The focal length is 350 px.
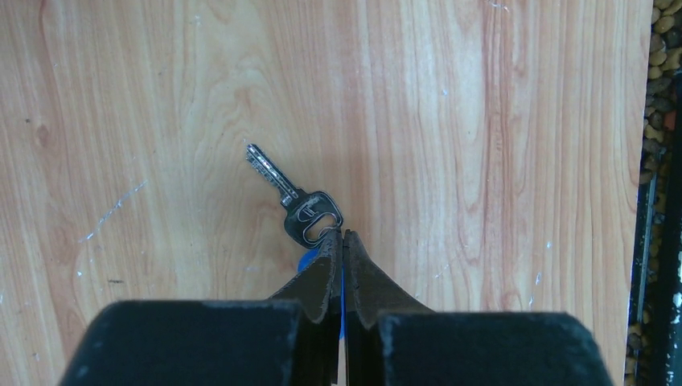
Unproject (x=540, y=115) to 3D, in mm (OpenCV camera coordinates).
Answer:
(83, -35, 148)

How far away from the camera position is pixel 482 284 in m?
0.161

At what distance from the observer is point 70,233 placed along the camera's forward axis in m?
0.158

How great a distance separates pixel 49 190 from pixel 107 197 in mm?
26

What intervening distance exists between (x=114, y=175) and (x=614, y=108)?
0.220 meters

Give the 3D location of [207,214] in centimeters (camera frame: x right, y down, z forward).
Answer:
(-6.3, 0.8, 15.6)

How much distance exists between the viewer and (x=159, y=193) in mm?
155

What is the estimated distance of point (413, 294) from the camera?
0.162m

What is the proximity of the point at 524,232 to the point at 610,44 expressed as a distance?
0.086 meters

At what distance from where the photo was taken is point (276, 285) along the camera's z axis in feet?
0.531

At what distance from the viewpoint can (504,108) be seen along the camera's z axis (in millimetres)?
148

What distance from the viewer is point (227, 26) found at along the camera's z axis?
0.143 m

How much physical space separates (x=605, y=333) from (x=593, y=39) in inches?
5.32

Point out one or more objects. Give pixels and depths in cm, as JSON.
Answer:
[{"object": "small key", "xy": [281, 182], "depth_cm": 15.3}]

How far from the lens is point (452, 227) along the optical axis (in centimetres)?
15.7
